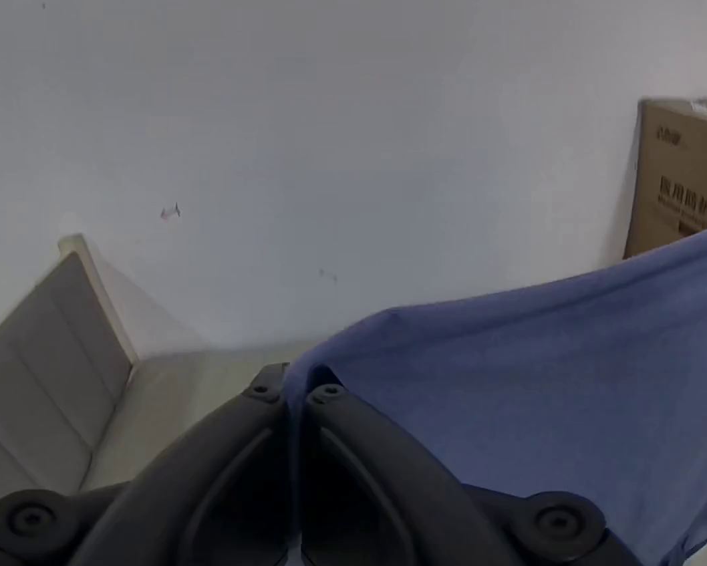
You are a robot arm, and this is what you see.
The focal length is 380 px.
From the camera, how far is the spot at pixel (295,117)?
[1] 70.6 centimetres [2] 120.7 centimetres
[1] 70.6 centimetres
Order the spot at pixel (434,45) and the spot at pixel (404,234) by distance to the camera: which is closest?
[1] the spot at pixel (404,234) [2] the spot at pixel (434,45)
[2] the spot at pixel (434,45)
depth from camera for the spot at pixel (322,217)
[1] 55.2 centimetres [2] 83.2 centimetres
[2] 83.2 centimetres
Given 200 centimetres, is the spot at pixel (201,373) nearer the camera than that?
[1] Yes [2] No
[1] Yes
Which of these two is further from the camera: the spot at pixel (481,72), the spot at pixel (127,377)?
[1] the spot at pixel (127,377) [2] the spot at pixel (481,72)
[1] the spot at pixel (127,377)
